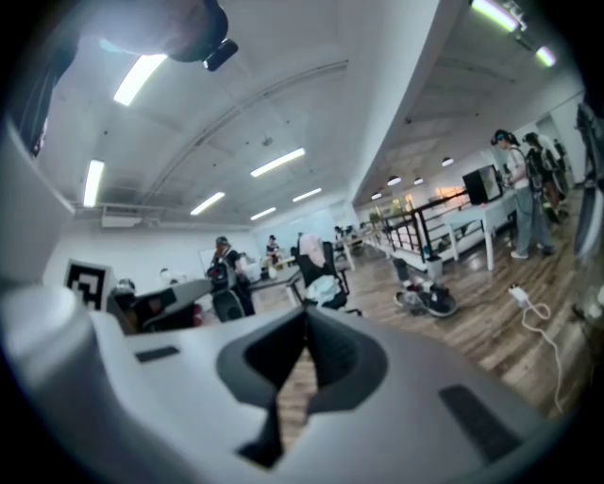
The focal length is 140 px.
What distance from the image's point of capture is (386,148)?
206.8 cm

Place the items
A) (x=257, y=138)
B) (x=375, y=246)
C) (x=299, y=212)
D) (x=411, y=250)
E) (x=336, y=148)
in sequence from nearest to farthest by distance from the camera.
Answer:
(x=411, y=250) < (x=257, y=138) < (x=336, y=148) < (x=375, y=246) < (x=299, y=212)

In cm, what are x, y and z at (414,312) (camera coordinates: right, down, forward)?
(113.5, 77.3, 116.4)

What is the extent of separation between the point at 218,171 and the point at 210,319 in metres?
4.044

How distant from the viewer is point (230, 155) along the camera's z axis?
9.989 ft

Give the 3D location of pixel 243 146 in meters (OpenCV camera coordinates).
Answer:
(-1.555, -2.279, 2.976)

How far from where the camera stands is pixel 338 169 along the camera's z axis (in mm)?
5730

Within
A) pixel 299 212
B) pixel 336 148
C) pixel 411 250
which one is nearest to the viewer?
pixel 411 250

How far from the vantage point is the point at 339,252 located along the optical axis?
5628 millimetres

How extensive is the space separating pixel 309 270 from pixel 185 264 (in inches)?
170.25

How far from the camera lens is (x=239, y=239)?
19.494ft

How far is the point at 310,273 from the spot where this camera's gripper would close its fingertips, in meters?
1.737

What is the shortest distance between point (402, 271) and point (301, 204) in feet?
15.697

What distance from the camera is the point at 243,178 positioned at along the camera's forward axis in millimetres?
4286

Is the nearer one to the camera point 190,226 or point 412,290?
point 412,290

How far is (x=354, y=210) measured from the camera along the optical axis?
539.5 cm

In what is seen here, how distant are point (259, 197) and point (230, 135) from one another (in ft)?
12.157

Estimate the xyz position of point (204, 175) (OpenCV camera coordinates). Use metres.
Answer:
(-2.875, -1.782, 3.262)

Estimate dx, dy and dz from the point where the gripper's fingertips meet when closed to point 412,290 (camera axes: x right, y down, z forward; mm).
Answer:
(1293, 576, 1306)

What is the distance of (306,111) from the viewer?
96.54 inches

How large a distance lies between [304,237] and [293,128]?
9.471ft

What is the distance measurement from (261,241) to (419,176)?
7.145m

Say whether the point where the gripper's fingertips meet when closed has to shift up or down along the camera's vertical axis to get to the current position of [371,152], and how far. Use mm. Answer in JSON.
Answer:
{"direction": "up", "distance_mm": 1742}

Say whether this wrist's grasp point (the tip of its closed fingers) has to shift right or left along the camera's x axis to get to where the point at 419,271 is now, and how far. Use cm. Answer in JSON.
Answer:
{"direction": "right", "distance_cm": 190.5}

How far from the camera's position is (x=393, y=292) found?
1.799 meters

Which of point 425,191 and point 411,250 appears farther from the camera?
point 425,191
